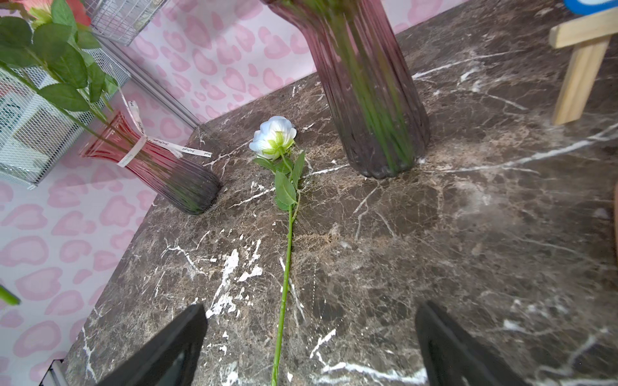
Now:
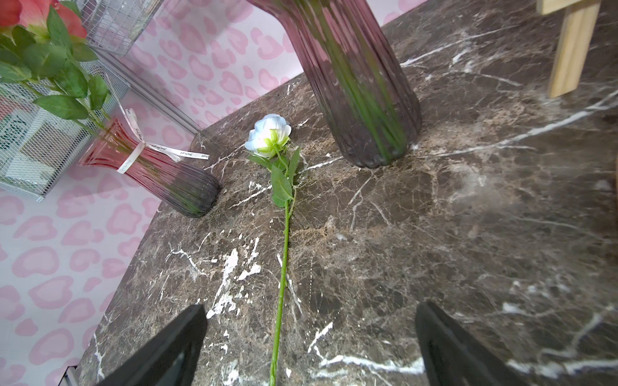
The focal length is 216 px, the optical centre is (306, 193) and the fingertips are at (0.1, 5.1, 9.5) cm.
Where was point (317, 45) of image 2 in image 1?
[334, 54]
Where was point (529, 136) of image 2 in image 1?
[532, 160]
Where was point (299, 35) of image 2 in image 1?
[319, 46]
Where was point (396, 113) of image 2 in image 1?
[405, 126]
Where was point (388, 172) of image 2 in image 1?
[394, 183]
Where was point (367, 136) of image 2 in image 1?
[375, 146]
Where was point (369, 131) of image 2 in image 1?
[379, 141]
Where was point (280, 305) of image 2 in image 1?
[283, 309]
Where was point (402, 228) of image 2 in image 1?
[407, 240]
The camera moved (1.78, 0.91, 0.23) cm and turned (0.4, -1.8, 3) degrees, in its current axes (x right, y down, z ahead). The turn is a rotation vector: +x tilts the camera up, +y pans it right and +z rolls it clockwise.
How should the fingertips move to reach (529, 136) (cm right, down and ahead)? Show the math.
In image 1: (532, 160)
Lens distortion: small, but non-square pixels can throw off triangulation
Depth ≈ 19.7 cm
Right of the camera ≈ 20.3 cm
Down from the camera ≈ -4.9 cm
From the fingertips = (right, down, depth) - fingertips = (20.3, -4.9, 19.7) - (0.1, 5.1, 9.5) = (20.2, -10.0, 10.2) cm
Would closing now pinch that exact spot? no
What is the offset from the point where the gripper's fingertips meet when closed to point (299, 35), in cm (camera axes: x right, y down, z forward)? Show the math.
In image 1: (319, 46)
Lens distortion: small, but non-square pixels can throw off triangulation
Depth ≈ 18.4 cm
Right of the camera ≈ -0.6 cm
Down from the camera ≈ -12.6 cm
From the fingertips = (right, down, depth) - fingertips = (-0.6, -12.6, 18.4) - (0.1, 5.1, 9.5) = (-0.7, -17.7, 8.9) cm
Would closing now pinch that exact spot? no
